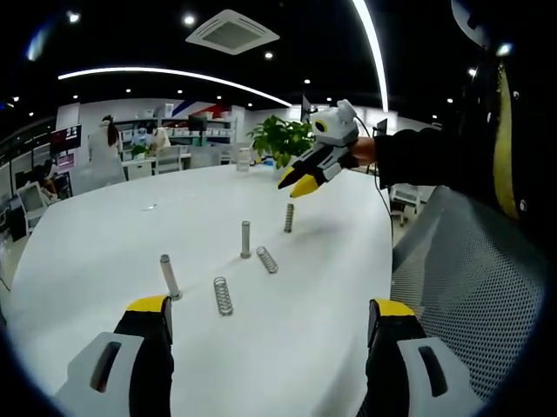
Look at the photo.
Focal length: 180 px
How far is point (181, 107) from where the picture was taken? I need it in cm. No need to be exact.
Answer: about 464 cm
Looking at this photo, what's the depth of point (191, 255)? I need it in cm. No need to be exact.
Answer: about 27 cm
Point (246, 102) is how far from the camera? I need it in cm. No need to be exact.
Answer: about 592 cm
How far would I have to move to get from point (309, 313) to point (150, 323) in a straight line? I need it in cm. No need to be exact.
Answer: about 17 cm
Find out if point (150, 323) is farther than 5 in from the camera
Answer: no
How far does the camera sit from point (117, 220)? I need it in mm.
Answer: about 347 mm
